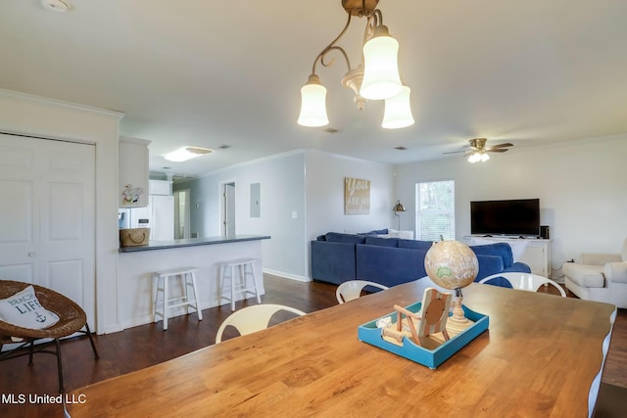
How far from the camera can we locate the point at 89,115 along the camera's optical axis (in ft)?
9.96

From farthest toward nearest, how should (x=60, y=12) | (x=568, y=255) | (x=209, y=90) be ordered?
1. (x=568, y=255)
2. (x=209, y=90)
3. (x=60, y=12)

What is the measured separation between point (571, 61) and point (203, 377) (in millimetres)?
3058

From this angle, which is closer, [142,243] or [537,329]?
[537,329]

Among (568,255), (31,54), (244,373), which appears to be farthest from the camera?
(568,255)

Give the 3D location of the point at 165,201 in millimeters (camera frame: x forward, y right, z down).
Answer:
(7031, -3451, -182)

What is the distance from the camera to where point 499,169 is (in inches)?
223

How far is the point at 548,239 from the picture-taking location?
16.4 ft

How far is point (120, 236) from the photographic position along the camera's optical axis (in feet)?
11.0

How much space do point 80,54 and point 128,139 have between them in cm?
141

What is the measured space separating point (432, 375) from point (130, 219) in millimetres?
7178

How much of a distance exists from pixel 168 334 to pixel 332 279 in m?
2.51

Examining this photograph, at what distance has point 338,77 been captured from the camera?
2430mm

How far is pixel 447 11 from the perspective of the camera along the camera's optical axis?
5.50 ft

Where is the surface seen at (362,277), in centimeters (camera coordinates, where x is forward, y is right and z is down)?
(448, 73, 102)

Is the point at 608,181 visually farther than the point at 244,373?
Yes

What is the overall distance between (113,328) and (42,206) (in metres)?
1.37

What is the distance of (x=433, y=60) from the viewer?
2213 mm

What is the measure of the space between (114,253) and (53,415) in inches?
64.1

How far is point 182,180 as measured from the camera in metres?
8.81

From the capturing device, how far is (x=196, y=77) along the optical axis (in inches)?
96.0

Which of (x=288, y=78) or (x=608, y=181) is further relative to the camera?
(x=608, y=181)

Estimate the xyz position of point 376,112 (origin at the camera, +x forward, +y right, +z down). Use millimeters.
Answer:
(3314, 693, -1063)
